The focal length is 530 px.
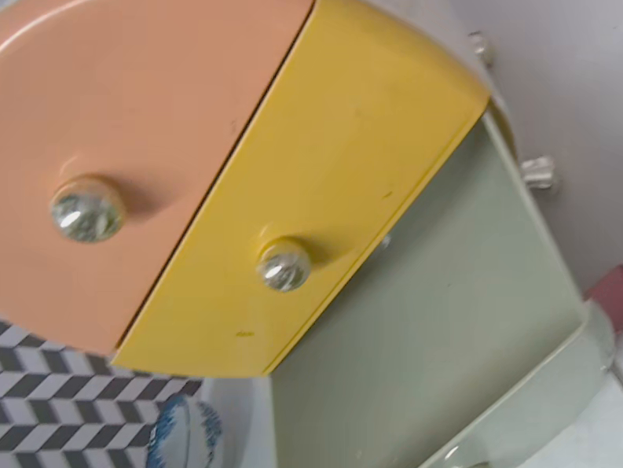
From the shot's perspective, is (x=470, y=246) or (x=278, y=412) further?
(x=278, y=412)

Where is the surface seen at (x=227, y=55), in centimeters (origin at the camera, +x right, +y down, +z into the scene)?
(-2.6, -5.7, 19.4)

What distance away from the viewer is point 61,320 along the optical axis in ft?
0.972

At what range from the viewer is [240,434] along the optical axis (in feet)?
1.777

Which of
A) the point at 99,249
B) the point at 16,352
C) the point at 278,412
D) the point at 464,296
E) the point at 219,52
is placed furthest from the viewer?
the point at 16,352

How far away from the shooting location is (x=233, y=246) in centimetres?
26.1

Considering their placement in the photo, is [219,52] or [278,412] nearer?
[219,52]

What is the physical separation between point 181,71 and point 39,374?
23.82 inches

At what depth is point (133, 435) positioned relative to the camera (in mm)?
755

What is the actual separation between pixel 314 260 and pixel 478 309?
3.51 inches

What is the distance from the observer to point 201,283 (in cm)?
27.9

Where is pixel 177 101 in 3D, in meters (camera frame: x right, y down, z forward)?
(-0.044, -0.044, 0.207)

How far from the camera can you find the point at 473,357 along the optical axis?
20.6 centimetres

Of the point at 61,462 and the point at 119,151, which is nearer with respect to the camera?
the point at 119,151

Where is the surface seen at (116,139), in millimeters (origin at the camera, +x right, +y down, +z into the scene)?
(-65, -32, 218)

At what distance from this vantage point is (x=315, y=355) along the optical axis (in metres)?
0.309

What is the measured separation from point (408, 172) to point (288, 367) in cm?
14.9

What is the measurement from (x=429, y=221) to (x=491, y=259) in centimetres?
4.6

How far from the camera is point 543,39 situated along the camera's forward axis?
0.303 metres

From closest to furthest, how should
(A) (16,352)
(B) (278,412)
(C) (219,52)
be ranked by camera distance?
(C) (219,52) → (B) (278,412) → (A) (16,352)

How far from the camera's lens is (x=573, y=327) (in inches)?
6.32

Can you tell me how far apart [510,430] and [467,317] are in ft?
0.147

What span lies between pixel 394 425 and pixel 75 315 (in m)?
0.159
